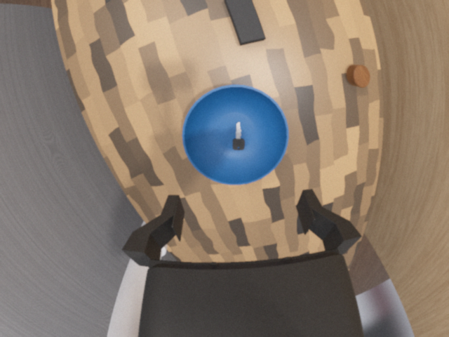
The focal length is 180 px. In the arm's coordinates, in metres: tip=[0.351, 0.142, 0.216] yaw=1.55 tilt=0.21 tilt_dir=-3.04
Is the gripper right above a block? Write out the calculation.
Block: at (245, 21)
Spot straight below the gripper: (234, 126)
Gap right in the image ≈ 0.020 m
Gap up in the image ≈ 0.161 m
Image right, in the arm's axes = (cos(yaw), sin(yaw)) = (cos(1.55), sin(1.55)) = (0.021, 1.000)
Image up, in the arm's axes = (-sin(yaw), cos(yaw)) = (-1.000, 0.021)
Move = gap right * image right + gap up * image up = 0.020 * (0.021, 1.000) + 0.161 * (-1.000, 0.021) = (-0.161, 0.023) m
Goal = tip + move = (0.351, 0.142) + (-0.161, 0.023) = (0.190, 0.165) m
Length of the move = sqrt((-0.161)^2 + 0.023^2) = 0.163 m
Lined up (within 0.02 m)? 0.163 >= 0.02, so no
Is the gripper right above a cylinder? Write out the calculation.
Cylinder: at (358, 76)
Spot straight below the gripper: (234, 126)
Gap right in the image ≈ 0.202 m
Gap up in the image ≈ 0.100 m
Image right, in the arm's axes = (cos(yaw), sin(yaw)) = (cos(1.55), sin(1.55)) = (0.021, 1.000)
Image up, in the arm's axes = (-sin(yaw), cos(yaw)) = (-1.000, 0.021)
Move = gap right * image right + gap up * image up = 0.202 * (0.021, 1.000) + 0.100 * (-1.000, 0.021) = (-0.096, 0.204) m
Goal = tip + move = (0.351, 0.142) + (-0.096, 0.204) = (0.255, 0.346) m
Length of the move = sqrt((-0.096)^2 + 0.204^2) = 0.225 m
Lined up (within 0.02 m)? 0.225 >= 0.02, so no
